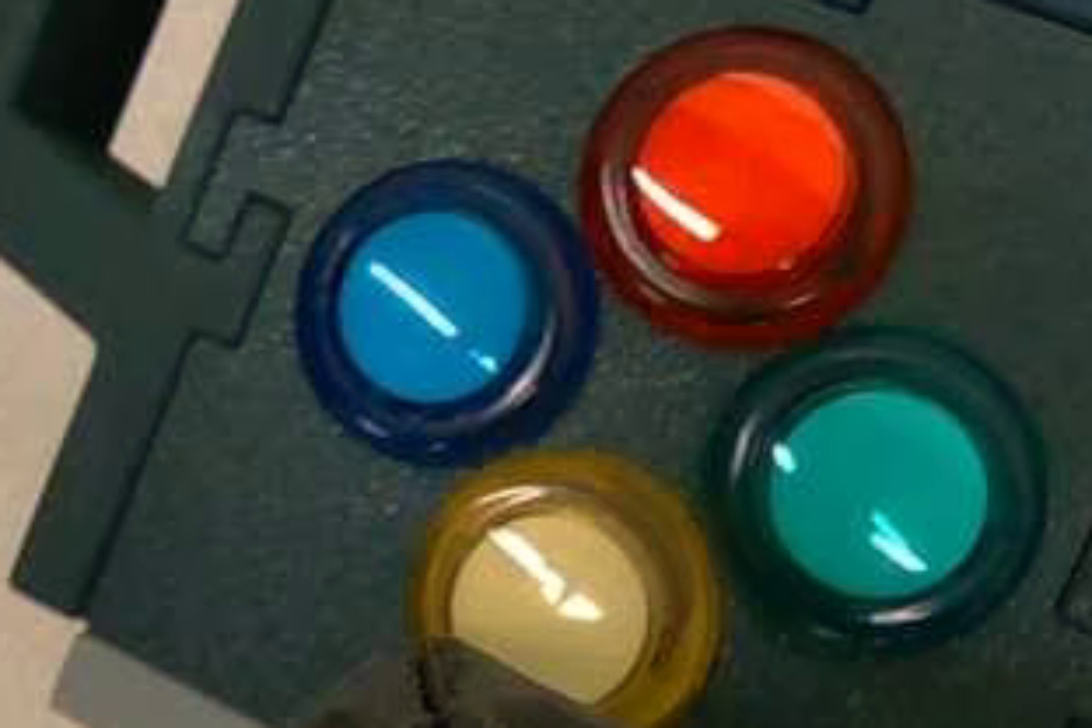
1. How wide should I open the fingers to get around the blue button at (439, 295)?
0.020m
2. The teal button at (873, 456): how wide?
0.021m
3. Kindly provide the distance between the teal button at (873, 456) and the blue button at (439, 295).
0.045m
